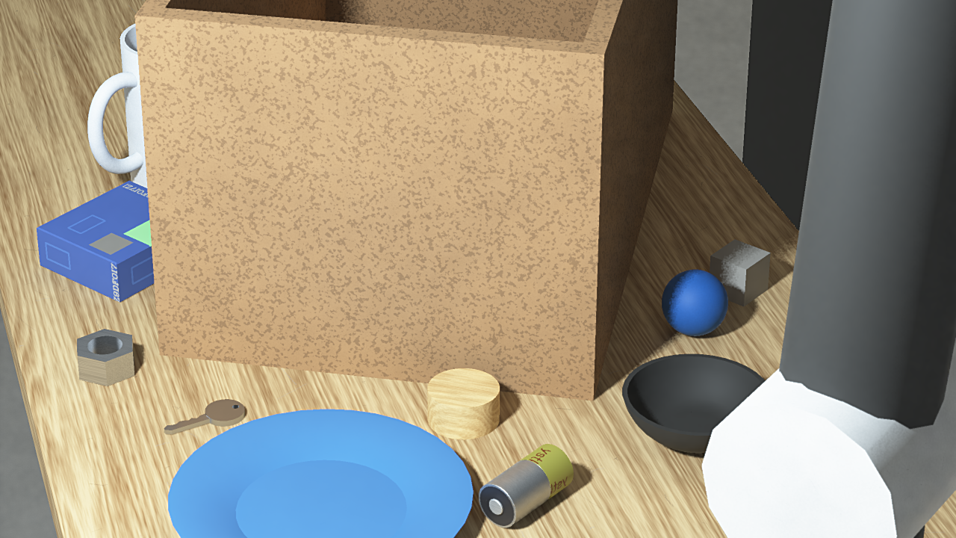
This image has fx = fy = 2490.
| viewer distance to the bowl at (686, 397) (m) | 1.43 |
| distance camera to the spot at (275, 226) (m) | 1.42 |
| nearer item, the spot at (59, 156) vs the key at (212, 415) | key at (212, 415) |
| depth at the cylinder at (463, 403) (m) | 1.39 |
